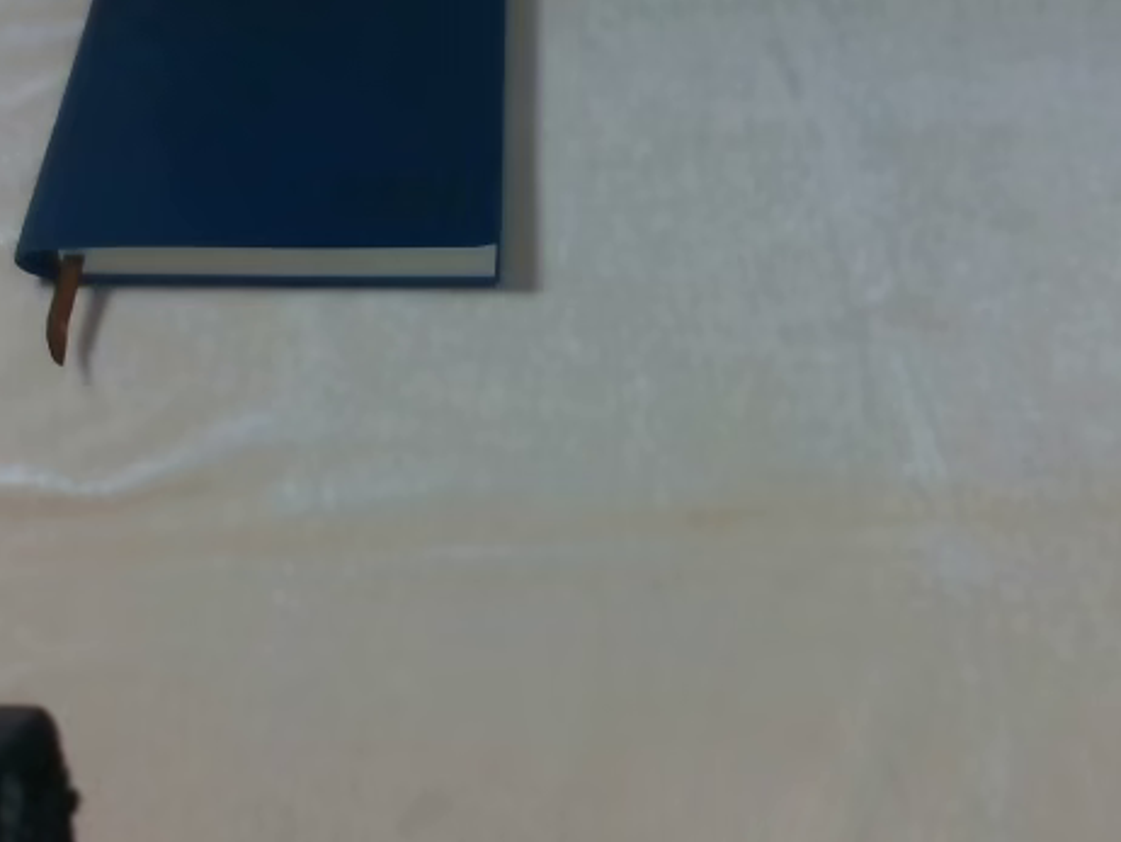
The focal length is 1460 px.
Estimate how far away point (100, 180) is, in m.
0.495
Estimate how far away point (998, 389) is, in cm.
47.2
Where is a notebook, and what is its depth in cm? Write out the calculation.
Location: (277, 71)
Edges: (58, 122), (504, 117)
Apparent size = sqrt((504 - 58)^2 + (122 - 117)^2) = 446 px
Real size: about 15.6 cm
Distance from the camera = focal length * real size / apparent size = 1460 * 15.6 / 446 = 51.1 cm
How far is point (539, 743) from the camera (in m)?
0.392
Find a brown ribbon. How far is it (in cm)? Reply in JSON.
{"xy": [61, 311], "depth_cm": 47.0}
